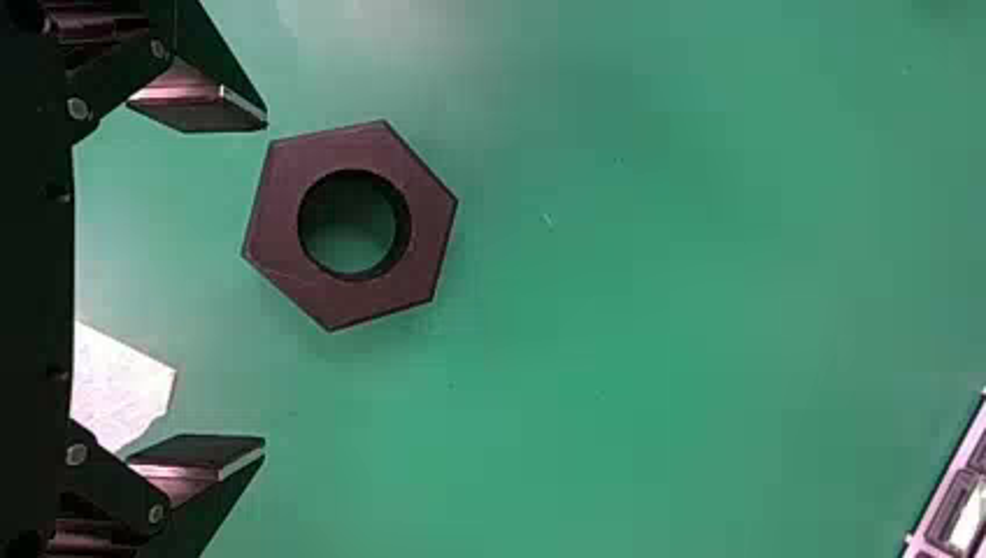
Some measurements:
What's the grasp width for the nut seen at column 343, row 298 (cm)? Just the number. 9
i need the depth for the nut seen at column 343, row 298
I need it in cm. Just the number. 23
